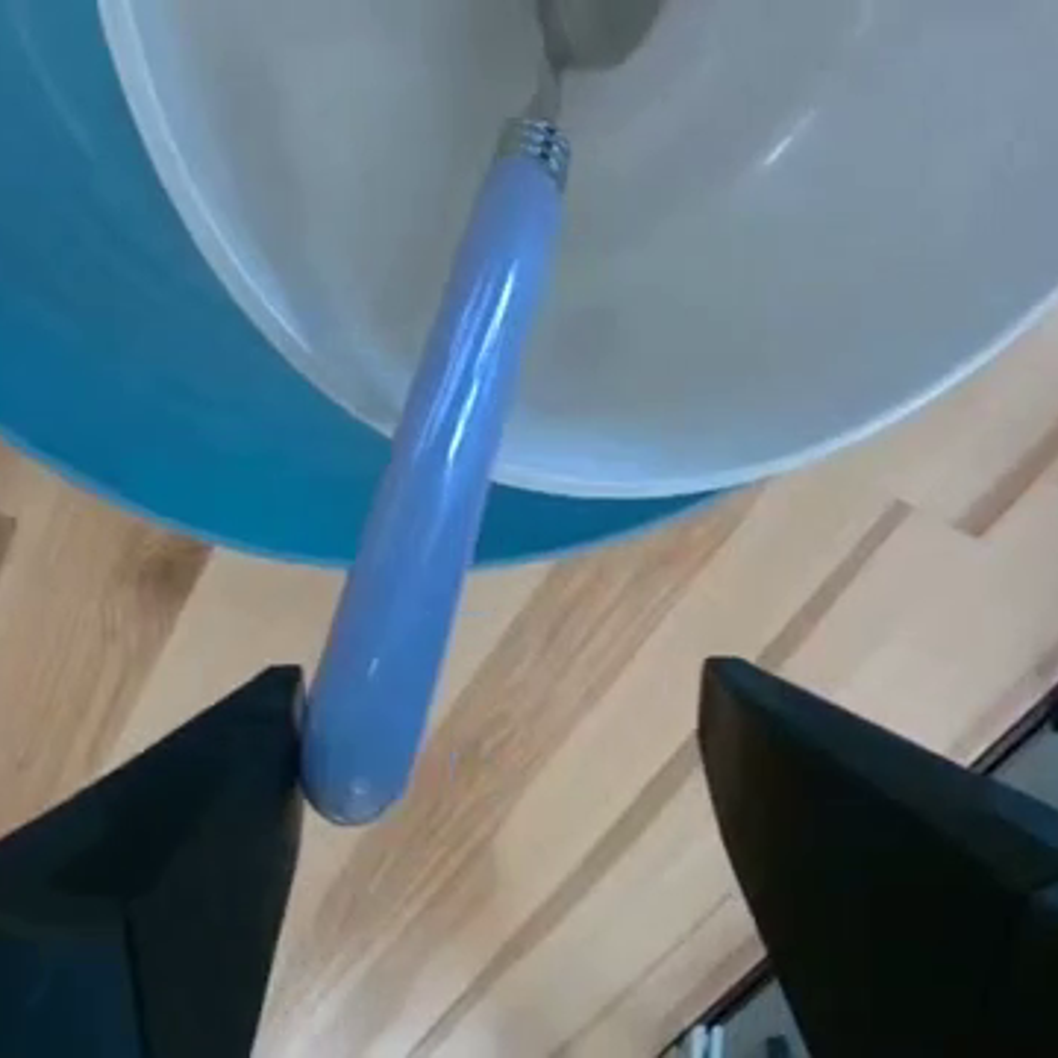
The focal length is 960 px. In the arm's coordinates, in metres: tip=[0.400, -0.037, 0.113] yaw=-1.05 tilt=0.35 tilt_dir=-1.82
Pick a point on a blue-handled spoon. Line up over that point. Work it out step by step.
Blue-handled spoon: at (424, 530)
Spot straight below the gripper: (320, 334)
Offset right in the picture ≈ -0.009 m (measured in the arm's xy plane; from this camera angle, the point appears right of the landing spot)
Offset up in the picture ≈ 0.026 m (measured in the arm's xy plane; from this camera angle, the point appears below the landing spot)
Picture right, in the arm's axes = (cos(yaw), sin(yaw)) = (cos(-1.05), sin(-1.05)) = (0.498, -0.867)
Picture up, in the arm's axes = (-sin(yaw), cos(yaw)) = (0.867, 0.498)
Move = offset right × picture right + offset up × picture up = -0.009 × (0.498, -0.867) + 0.026 × (0.867, 0.498) = (0.018, 0.021) m
Goal = tip + move = (0.400, -0.037) + (0.018, 0.021) = (0.418, -0.016) m
Length of the move = √(0.018² + 0.021²) = 0.028 m
Lined up before the move (within 0.02 m)? 0.028 ≥ 0.02, so no
